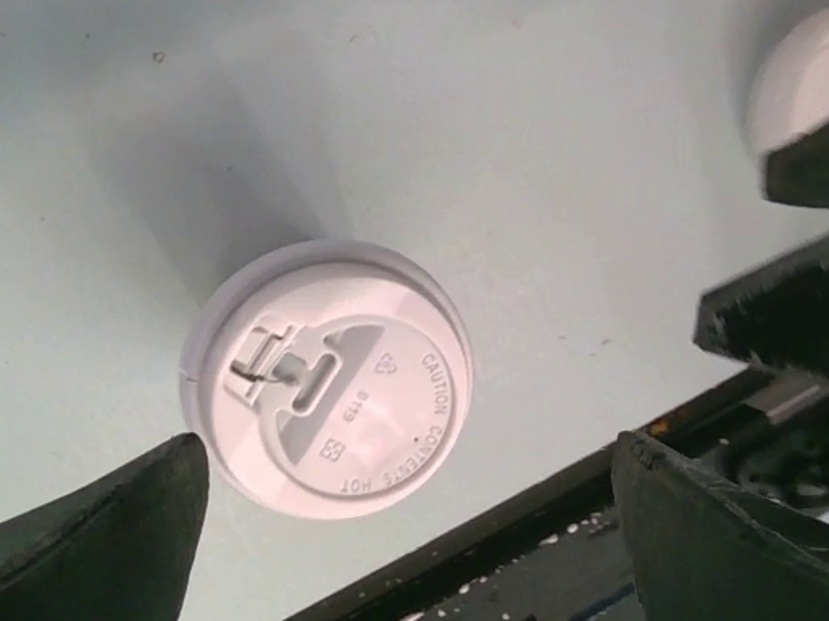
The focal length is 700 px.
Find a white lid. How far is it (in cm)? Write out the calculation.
Position in the image: (324, 363)
Edges: (252, 262), (407, 495)
Span in pixels = sqrt((407 - 252)^2 + (495 - 262)^2) = 280 px
Real span: about 8.6 cm
Depth = focal length * real span / span in pixels = 700 * 8.6 / 280 = 21.5 cm
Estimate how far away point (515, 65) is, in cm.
29.6
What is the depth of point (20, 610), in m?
0.079
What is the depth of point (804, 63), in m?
0.304
